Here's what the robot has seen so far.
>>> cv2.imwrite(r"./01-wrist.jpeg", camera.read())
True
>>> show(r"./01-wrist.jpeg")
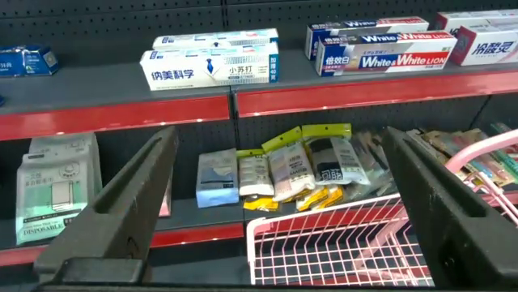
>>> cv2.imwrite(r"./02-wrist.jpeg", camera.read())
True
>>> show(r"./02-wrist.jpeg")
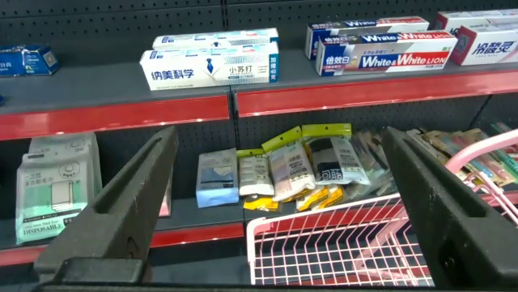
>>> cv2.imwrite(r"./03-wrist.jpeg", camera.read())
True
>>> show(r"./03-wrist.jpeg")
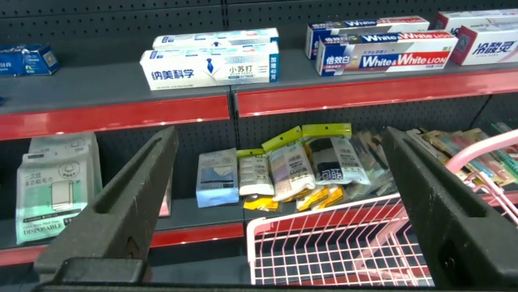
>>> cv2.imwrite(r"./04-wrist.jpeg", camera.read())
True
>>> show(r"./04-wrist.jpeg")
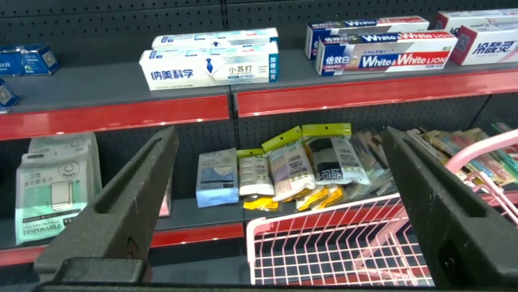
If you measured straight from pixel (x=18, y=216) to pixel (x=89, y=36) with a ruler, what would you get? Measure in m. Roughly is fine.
Roughly 0.50 m.
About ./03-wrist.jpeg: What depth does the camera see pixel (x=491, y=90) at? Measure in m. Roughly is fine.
Depth: 0.50 m.
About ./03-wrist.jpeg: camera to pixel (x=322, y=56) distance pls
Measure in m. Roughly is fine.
The camera is 0.44 m from pixel (x=322, y=56).
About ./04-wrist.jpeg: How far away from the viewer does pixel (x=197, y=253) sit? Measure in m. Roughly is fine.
That's 1.05 m.
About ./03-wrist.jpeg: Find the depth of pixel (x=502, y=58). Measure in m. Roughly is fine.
Depth: 0.51 m.
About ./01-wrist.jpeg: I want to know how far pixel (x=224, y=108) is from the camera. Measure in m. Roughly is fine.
Roughly 0.44 m from the viewpoint.
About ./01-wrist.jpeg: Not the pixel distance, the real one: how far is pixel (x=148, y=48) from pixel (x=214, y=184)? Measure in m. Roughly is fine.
About 0.39 m.
